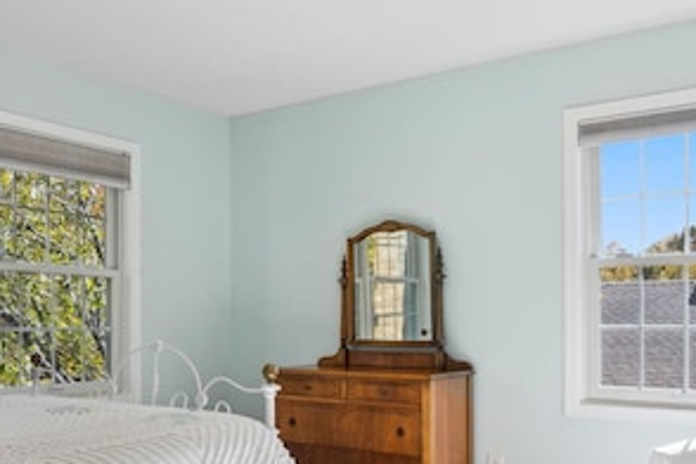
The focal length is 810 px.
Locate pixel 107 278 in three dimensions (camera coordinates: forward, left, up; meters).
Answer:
(4.33, 1.31, -0.26)

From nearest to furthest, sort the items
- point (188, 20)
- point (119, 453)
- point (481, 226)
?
point (119, 453) → point (188, 20) → point (481, 226)

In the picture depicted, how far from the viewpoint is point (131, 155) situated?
175 inches

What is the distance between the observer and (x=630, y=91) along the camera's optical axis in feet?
12.9

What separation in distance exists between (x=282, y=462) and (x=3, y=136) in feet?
7.44

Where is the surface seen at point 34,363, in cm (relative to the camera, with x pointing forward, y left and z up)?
(391, 157, -66)

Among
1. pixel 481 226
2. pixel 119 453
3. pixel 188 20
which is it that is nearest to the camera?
pixel 119 453

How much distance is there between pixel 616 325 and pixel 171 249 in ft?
8.04

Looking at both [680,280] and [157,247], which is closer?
[680,280]

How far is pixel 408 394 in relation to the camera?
378 cm

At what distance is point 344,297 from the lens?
4571mm

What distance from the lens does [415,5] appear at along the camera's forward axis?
3.51 meters

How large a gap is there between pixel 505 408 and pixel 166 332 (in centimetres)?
194

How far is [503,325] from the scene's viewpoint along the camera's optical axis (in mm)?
4125

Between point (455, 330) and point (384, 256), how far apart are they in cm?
57

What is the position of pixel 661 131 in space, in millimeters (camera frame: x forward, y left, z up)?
(3837, -1404, 435)

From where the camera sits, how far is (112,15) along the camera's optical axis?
3.51 meters

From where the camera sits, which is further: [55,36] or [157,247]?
[157,247]

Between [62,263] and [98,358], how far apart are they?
56 centimetres

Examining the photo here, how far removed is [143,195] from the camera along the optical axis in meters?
4.51

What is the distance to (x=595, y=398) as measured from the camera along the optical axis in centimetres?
391

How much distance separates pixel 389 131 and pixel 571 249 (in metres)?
1.22
